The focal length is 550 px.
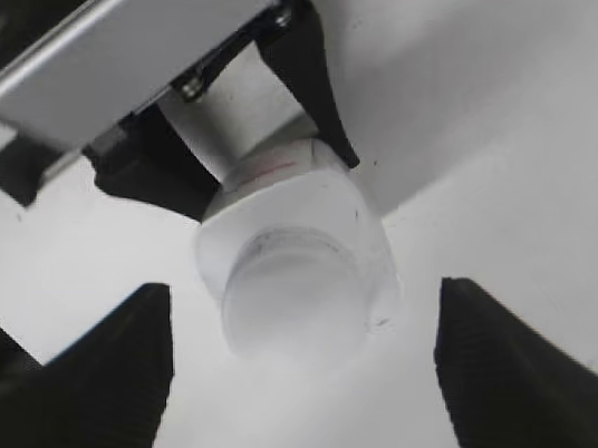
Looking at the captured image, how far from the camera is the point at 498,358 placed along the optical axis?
0.089 m

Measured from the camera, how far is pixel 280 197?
16.8cm

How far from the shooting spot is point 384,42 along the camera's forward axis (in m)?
0.247

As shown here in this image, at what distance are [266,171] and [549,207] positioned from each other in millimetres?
161

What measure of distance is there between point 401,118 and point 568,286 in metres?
0.127

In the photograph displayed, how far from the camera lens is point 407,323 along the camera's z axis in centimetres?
29.7

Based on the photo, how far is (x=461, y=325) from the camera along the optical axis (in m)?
0.105

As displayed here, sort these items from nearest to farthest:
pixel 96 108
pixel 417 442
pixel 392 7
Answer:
pixel 96 108 → pixel 392 7 → pixel 417 442

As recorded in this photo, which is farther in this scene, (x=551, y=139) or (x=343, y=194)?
(x=551, y=139)

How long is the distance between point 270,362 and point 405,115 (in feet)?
0.490

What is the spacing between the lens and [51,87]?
0.364 ft

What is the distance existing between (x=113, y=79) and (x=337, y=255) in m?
0.075

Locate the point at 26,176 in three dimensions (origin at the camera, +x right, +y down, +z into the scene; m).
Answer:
(-0.094, -0.017, 0.193)

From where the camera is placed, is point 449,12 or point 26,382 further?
point 449,12

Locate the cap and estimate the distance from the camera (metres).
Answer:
(292, 293), 0.150 metres

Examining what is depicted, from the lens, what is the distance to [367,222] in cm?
17.3

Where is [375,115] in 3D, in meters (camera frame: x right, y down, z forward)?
(0.036, -0.052, 0.259)

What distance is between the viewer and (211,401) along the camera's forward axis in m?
0.318
